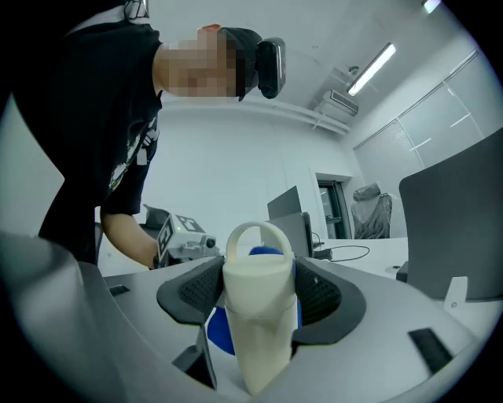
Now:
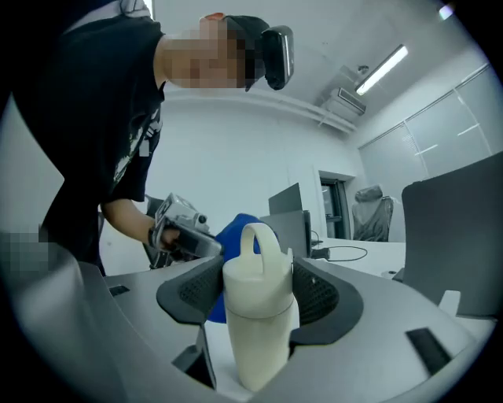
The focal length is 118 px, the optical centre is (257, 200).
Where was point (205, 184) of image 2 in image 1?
[204, 192]
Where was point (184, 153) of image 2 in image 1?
[181, 162]
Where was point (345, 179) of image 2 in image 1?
[342, 179]
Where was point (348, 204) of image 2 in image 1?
[347, 204]
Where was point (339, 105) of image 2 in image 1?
[331, 107]
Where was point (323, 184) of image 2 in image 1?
[321, 186]
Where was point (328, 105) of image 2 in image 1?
[322, 108]
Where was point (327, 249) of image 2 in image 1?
[329, 250]
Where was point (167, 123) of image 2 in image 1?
[164, 133]
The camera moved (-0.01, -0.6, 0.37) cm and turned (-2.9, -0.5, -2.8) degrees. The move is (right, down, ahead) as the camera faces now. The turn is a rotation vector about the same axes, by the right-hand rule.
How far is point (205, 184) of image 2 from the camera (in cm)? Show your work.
Same point in image 1: (204, 192)
Lens distortion: small
With the camera's turn undone = (204, 192) rotated by (2.9, 0.5, 2.8) degrees = (206, 183)
Disparity in x = 206 - 205 = 1 px, too small to triangulate
Depth by eye ≈ 137.6 cm
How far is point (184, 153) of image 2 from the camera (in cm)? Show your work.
Same point in image 1: (181, 162)
Lens distortion: too large to triangulate
Depth by eye ≈ 136.6 cm
